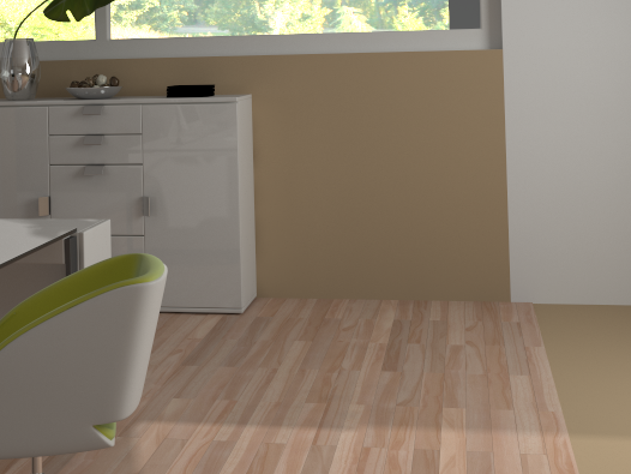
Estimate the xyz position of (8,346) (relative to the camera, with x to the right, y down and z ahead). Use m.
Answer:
(-0.70, 0.24, 2.48)

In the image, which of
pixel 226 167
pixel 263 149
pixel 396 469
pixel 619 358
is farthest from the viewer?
pixel 263 149

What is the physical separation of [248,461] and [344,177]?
231cm

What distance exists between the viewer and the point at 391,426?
393 cm

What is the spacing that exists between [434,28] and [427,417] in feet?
7.68

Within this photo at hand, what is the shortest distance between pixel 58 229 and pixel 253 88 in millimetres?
2010

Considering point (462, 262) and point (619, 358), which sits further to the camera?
point (462, 262)

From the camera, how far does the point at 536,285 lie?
5641mm

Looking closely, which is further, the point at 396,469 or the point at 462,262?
the point at 462,262

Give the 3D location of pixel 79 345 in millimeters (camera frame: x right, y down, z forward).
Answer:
(-544, 244, 2512)

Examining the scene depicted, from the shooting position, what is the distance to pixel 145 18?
578 centimetres

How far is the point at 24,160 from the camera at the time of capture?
5.51 meters

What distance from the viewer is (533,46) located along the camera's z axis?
17.8ft

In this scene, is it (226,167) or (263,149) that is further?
(263,149)

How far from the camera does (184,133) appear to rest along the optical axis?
537 centimetres

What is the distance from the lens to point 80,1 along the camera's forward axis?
5486 millimetres

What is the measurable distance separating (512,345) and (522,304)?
76cm

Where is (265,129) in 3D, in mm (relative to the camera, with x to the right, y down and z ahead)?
(-267, -574, 5692)

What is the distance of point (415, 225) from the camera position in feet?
18.6

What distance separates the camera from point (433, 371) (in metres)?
4.55

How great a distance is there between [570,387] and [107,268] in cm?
221

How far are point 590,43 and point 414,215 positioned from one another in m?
1.27

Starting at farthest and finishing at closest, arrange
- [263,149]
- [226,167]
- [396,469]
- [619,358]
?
[263,149]
[226,167]
[619,358]
[396,469]
